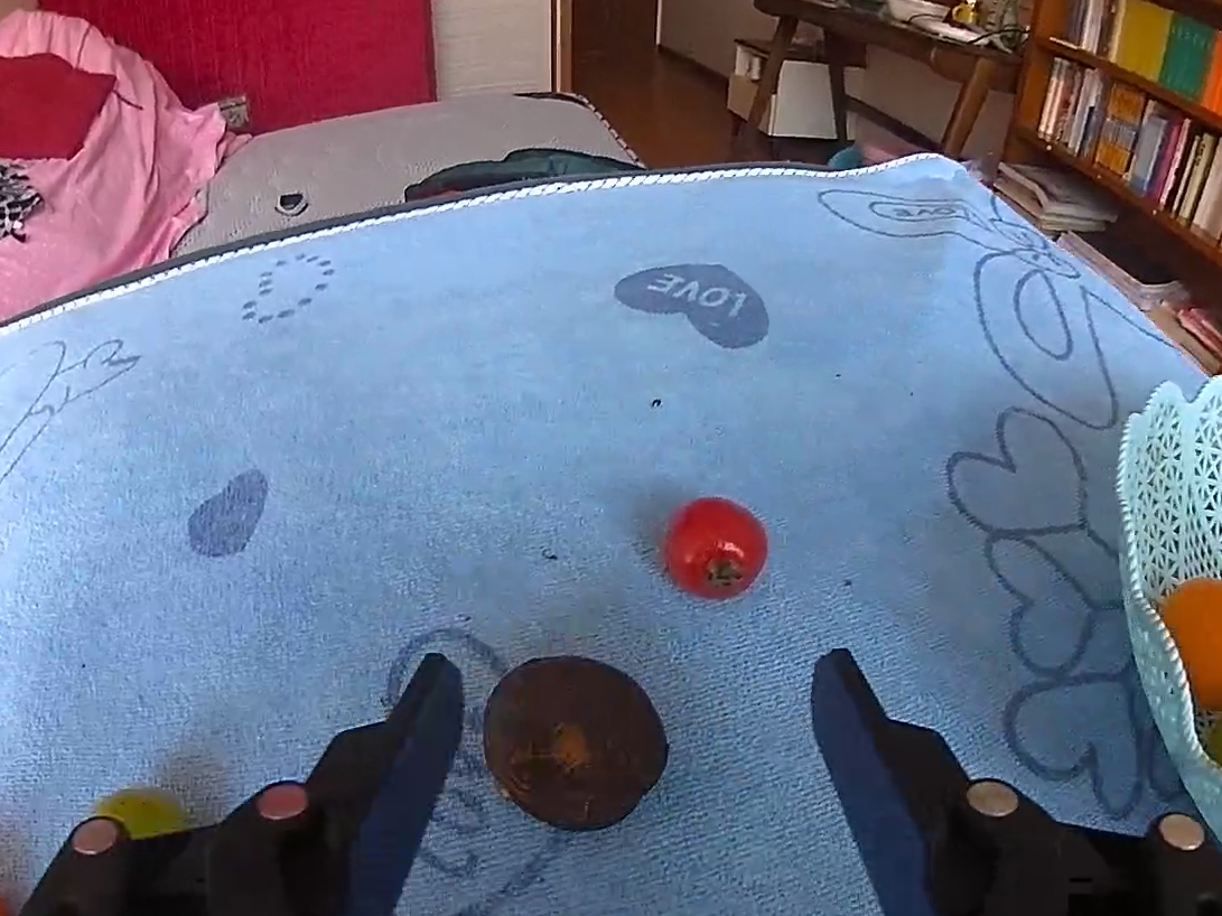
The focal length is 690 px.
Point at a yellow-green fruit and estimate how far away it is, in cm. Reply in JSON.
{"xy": [137, 810], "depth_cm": 11.5}
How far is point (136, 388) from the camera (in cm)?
24.9
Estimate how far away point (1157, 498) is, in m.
0.188
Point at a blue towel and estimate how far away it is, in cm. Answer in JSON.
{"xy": [419, 442], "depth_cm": 23.5}
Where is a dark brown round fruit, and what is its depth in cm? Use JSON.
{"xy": [574, 742], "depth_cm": 13.7}
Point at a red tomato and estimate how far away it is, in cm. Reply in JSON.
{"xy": [716, 545], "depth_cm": 18.3}
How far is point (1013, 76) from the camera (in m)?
1.315
